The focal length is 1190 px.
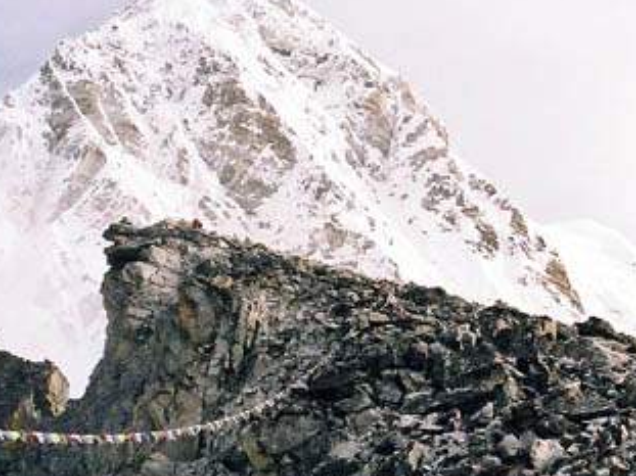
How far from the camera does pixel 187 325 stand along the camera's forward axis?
34251 mm

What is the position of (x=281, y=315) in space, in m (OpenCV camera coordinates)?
(-0.99, 2.14, 32.79)

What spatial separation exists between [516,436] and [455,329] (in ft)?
23.1

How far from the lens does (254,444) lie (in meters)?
27.1

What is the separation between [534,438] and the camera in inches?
833

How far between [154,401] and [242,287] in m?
4.07

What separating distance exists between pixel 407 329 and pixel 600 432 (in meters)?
9.31

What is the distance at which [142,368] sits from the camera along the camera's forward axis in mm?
35457

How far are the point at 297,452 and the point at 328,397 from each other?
169cm

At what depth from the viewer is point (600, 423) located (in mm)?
21323

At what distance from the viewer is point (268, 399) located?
28.8 metres

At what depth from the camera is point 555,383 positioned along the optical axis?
24.1 m

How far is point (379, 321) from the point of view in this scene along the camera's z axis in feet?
99.5

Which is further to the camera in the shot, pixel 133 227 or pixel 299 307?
pixel 133 227

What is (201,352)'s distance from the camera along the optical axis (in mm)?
33560

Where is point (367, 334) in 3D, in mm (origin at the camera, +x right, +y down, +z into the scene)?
(1228, 2410, 29714)

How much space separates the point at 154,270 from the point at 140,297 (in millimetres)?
919

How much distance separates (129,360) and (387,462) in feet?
50.3

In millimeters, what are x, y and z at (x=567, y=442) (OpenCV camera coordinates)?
(4454, 3663, 20849)
